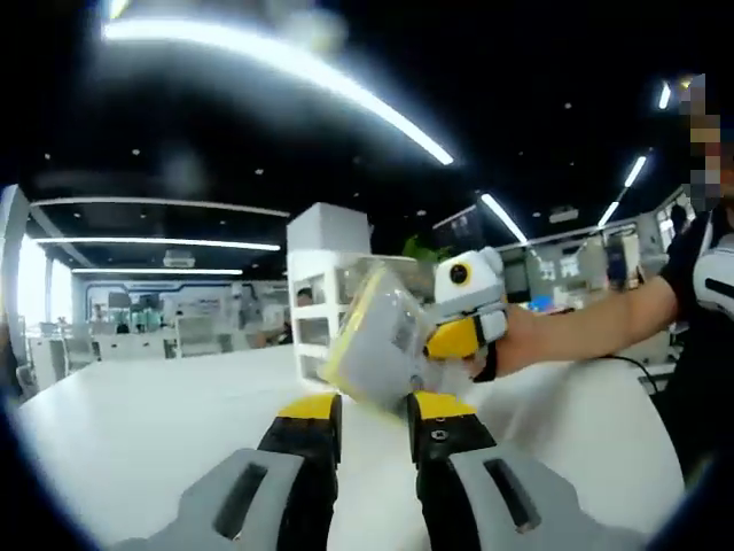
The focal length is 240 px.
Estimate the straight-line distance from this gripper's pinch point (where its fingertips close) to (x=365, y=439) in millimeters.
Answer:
149

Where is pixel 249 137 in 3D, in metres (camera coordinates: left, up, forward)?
(1.322, 1.531, 2.057)

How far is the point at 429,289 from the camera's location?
0.447 m

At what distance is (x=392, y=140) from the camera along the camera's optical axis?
2.628 metres

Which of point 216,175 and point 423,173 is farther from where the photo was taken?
point 423,173

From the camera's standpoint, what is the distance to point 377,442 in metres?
0.207

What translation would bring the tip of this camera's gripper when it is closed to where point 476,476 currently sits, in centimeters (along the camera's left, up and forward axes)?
(-3.2, -0.5, -7.8)

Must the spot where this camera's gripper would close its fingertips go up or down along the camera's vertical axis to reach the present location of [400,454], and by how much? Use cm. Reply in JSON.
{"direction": "down", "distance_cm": 10.9}

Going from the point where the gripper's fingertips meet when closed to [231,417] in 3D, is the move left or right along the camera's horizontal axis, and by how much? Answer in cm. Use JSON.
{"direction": "left", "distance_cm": 19.5}

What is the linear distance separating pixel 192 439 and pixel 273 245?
16.146 ft

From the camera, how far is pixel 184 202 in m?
2.638

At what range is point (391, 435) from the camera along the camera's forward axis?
8.57 inches

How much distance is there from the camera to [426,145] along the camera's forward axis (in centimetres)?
242.2

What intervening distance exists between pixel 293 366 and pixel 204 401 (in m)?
0.296

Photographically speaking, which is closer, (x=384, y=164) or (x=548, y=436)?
(x=548, y=436)

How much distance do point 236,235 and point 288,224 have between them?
107.2cm

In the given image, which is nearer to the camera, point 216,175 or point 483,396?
point 483,396

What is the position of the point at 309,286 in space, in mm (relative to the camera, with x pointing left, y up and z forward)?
(109, -12, 413)

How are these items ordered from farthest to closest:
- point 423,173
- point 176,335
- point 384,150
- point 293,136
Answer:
point 423,173 → point 384,150 → point 293,136 → point 176,335

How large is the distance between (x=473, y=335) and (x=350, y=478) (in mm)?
153

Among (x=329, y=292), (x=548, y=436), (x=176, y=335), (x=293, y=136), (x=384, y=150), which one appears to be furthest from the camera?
(x=384, y=150)

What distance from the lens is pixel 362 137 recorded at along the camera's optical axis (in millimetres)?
2509

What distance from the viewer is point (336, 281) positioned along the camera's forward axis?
1.172ft

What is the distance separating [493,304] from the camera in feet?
0.745

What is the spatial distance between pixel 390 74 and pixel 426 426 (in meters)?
2.503

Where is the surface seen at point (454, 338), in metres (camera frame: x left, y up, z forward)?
(-0.059, -0.042, 0.163)

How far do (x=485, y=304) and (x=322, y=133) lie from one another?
9.019ft
